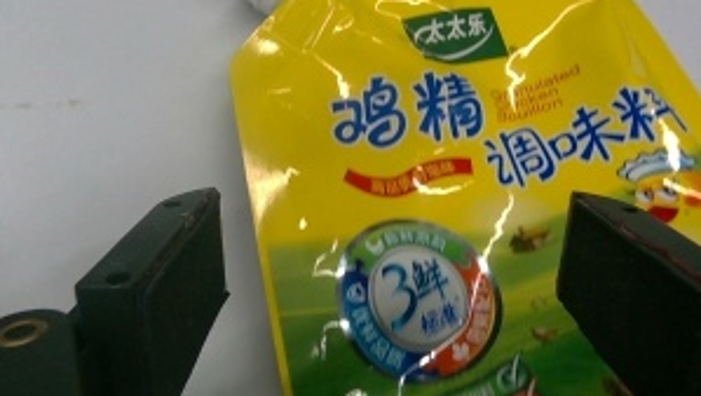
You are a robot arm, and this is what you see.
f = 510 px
Prompt: Give me the direct distance from the surface at (19, 270) to the pouch @ (502, 254). Measure in cm.
Response: 12.5 centimetres

Prompt: Give me the direct distance from the surface at (509, 85) to the surface at (317, 85). Measure in cm.
Response: 6.2 centimetres

Prompt: Give me the direct distance from the surface at (659, 310) to the surface at (474, 301). Measure in cm.
Response: 5.7 centimetres

Prompt: Give me the direct distance from the surface at (599, 256) to the surface at (237, 214). Measure in cm.
Response: 9.2 centimetres

Prompt: Distance of the pouch @ (502, 254) from the lens in cm?
Response: Its depth is about 13.5 centimetres.

